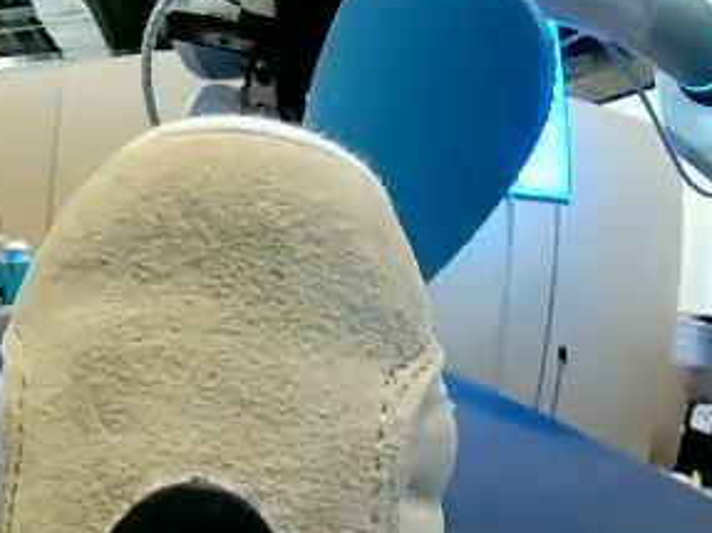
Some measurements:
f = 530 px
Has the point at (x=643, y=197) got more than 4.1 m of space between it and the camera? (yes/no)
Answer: No.
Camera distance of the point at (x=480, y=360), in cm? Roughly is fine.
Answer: 226 cm.
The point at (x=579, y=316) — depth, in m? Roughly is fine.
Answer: 2.41 m.
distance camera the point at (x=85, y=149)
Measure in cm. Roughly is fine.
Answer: 214 cm.
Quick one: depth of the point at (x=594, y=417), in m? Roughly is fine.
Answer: 2.42 m.
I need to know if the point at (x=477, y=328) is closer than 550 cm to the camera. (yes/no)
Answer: Yes.
